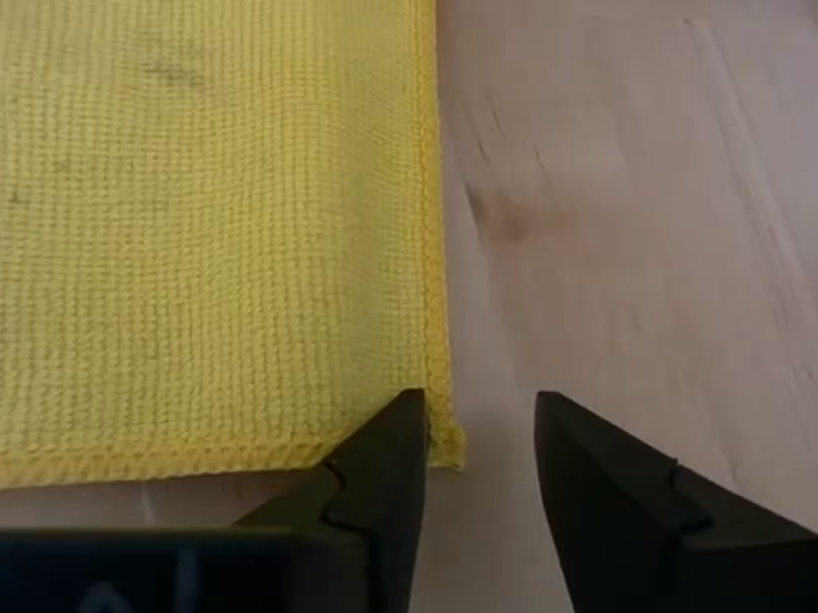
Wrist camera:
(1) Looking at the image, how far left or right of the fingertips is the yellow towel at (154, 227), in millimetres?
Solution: 64 mm left to line up with the yellow towel at (154, 227).
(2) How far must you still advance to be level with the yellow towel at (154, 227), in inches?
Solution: 0.5 in forward.
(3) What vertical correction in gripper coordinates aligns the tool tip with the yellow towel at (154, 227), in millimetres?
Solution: For the arm to point straight at the yellow towel at (154, 227), its up/down shift in the gripper's frame is 35 mm up.
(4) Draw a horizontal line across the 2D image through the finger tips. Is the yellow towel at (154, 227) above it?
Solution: Yes.
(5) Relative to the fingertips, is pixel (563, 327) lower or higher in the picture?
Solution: Pixel (563, 327) is higher in the picture.
